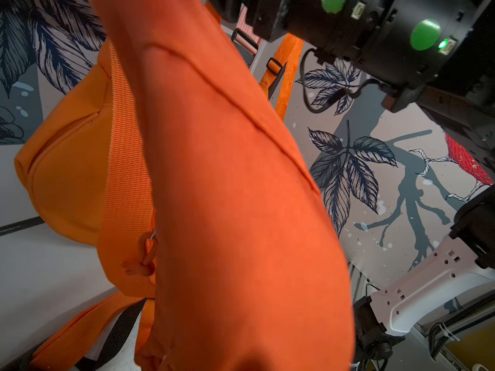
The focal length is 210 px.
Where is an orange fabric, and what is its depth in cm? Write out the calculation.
Position in the image: (66, 347)
Edges: (73, 319), (95, 341)
Apparent span = sqrt((95 - 73)^2 + (341 - 319)^2) = 31 px
Physical span ≈ 4.1 cm
Distance from the camera = focal length * physical span / apparent span = 210 * 4.1 / 31 = 27.8 cm
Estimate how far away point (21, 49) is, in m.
0.40
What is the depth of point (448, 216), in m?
0.56
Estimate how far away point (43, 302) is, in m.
0.29
